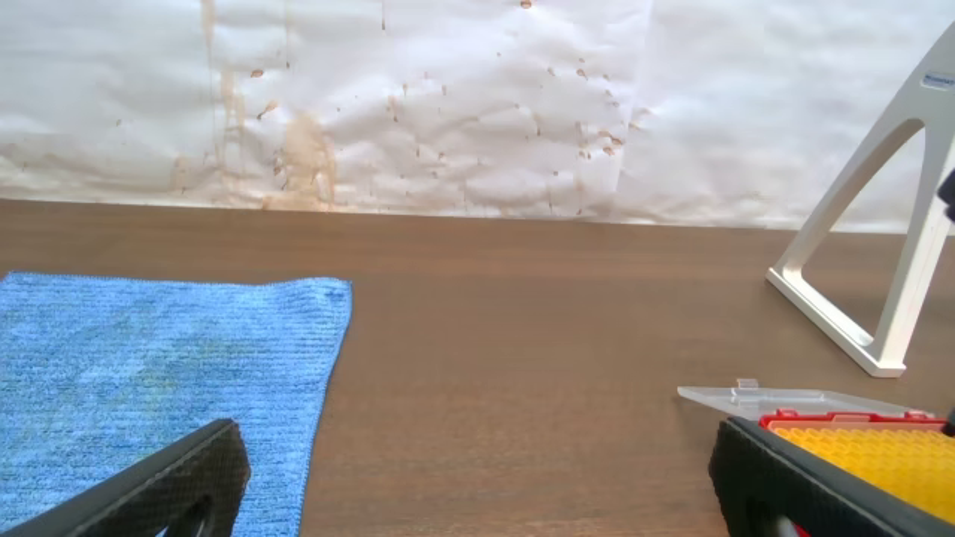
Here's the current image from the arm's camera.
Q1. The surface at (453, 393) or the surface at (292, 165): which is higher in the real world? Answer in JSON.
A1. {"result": "surface at (292, 165)"}

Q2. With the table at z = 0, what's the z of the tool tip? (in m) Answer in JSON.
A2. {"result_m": 0.167}

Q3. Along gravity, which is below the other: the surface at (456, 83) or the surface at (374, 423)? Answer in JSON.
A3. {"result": "surface at (374, 423)"}

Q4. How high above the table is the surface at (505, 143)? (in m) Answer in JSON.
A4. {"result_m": 0.090}

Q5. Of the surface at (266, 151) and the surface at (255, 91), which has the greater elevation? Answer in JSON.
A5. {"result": "surface at (255, 91)"}

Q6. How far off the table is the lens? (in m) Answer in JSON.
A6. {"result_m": 0.246}

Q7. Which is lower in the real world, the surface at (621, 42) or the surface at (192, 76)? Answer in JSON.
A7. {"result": "surface at (192, 76)"}

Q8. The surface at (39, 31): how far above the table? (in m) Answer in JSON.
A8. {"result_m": 0.174}

